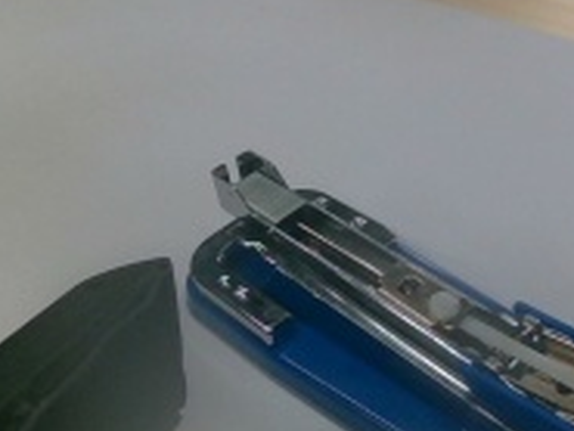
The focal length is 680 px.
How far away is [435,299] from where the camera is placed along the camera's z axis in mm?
161

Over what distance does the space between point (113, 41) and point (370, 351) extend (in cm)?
27.6

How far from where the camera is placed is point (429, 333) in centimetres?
15.8

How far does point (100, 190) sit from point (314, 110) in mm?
94

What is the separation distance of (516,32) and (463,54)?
3.6 centimetres

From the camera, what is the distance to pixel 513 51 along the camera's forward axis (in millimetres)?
316

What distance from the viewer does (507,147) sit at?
25.8 cm

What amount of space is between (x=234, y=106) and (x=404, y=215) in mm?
113

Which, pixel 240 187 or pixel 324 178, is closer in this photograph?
pixel 240 187

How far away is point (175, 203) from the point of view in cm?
26.7

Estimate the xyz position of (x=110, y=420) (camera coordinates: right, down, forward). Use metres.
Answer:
(-0.018, 0.022, 0.075)

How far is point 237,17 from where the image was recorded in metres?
0.394

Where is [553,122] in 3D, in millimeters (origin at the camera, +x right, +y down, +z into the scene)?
(110, -39, 266)

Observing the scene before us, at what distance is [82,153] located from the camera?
308 mm

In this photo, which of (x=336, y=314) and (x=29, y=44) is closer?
(x=336, y=314)

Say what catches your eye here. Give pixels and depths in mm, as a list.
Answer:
- stapler (513, 395): 139 mm
- staple channel (389, 280): 172 mm

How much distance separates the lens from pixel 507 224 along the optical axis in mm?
224

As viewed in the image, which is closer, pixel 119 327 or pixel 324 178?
pixel 119 327
